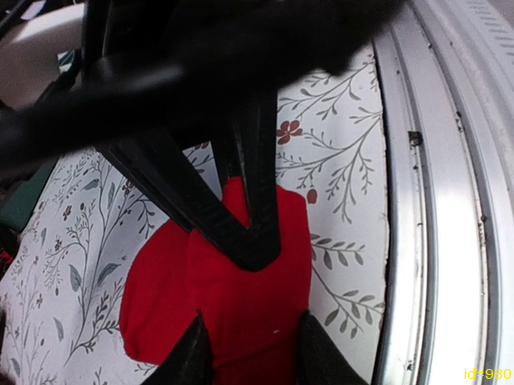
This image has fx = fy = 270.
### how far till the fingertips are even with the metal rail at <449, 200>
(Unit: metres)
I'd say 0.028 meters.

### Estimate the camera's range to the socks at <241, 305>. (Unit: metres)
About 0.088 meters.

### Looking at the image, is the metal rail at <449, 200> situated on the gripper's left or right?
Right for the metal rail at <449, 200>.

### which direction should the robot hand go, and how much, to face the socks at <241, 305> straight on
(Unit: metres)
Correction is 0.005 meters left and 0.014 meters up.

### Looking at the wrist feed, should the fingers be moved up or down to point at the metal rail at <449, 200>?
Move up in the image.

